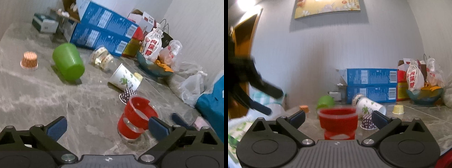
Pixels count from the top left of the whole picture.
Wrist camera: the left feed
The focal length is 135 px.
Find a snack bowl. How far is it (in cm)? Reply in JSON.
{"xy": [152, 65], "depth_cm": 64.6}
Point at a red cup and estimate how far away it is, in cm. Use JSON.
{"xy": [135, 117], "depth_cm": 22.7}
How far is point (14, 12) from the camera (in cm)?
48.4
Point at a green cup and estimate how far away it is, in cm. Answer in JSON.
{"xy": [69, 61], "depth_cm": 30.8}
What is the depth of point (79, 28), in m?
0.509
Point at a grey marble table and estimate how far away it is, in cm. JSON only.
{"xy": [35, 95], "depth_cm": 24.0}
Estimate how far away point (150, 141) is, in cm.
28.3
